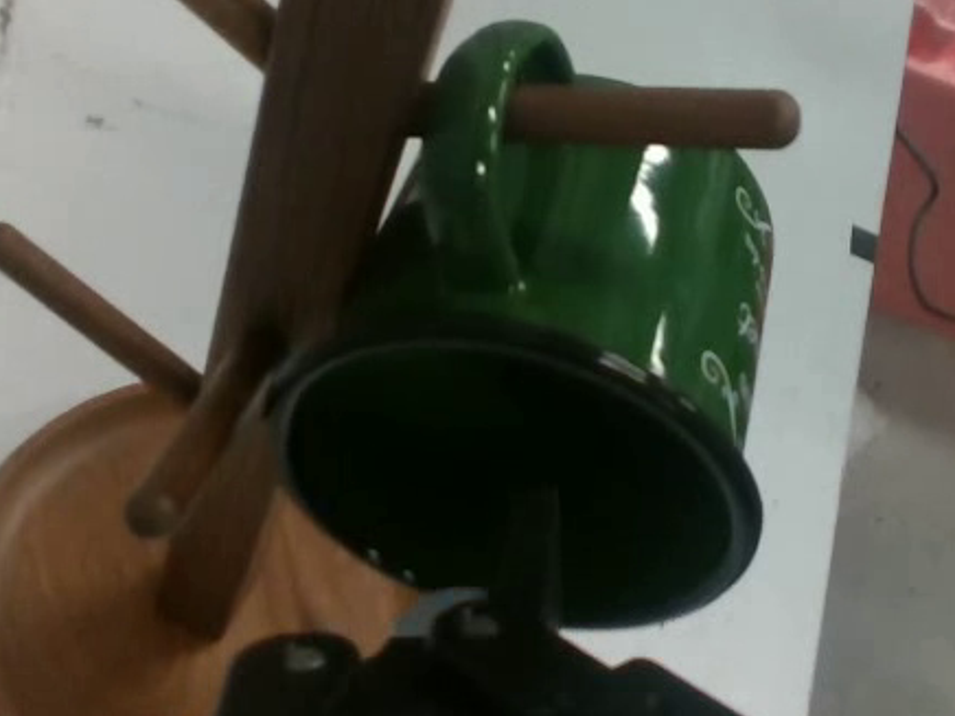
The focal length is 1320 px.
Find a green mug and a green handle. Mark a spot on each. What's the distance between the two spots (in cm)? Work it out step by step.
Green mug: pixel (548, 327), depth ≈ 20.9 cm
Green handle: pixel (509, 53), depth ≈ 21.7 cm
Difference across the image ≈ 4.5 cm
Depth difference = 21.7 − 20.9 = 0.8 cm
Total distance = √(difference across the image² + depth difference²) = √(4.5² + 0.8²) = 4.6 cm
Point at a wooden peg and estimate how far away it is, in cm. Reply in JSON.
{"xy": [27, 266], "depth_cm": 28.8}
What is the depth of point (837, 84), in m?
0.669
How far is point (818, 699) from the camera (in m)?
1.107
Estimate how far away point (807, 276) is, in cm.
59.3
